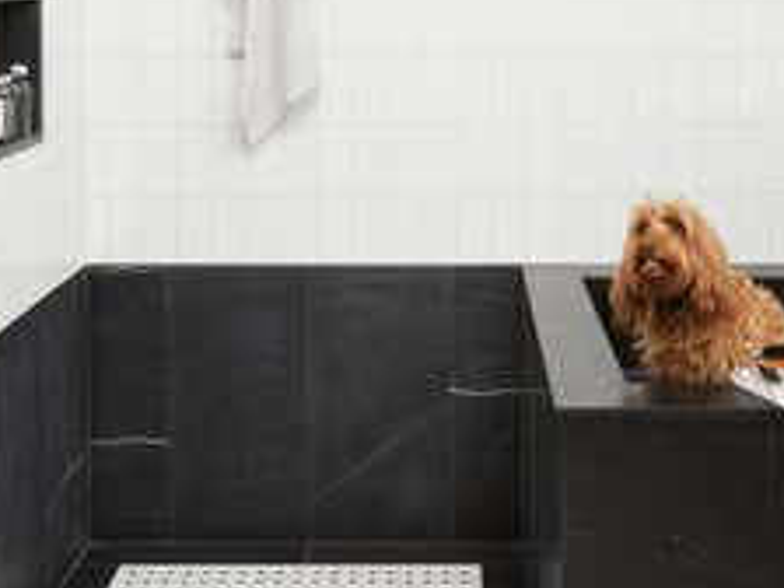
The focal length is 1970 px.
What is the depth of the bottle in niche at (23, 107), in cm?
413.7
